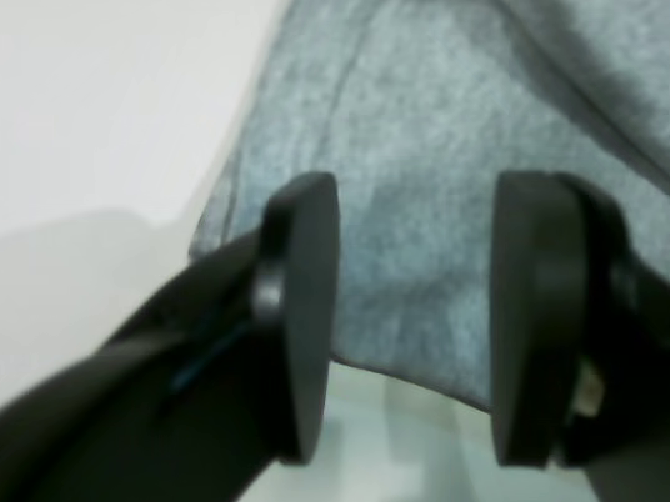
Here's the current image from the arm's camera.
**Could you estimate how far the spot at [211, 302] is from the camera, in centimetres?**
Around 9.0cm.

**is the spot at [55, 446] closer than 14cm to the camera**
Yes.

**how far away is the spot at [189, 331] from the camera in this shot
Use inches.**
Depth: 3.4in.

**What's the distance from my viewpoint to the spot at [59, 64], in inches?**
I'd estimate 6.3in.

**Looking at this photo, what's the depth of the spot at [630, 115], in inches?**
Approximately 7.4in.

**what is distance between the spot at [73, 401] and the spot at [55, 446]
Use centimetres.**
Roughly 0.8cm in a straight line.

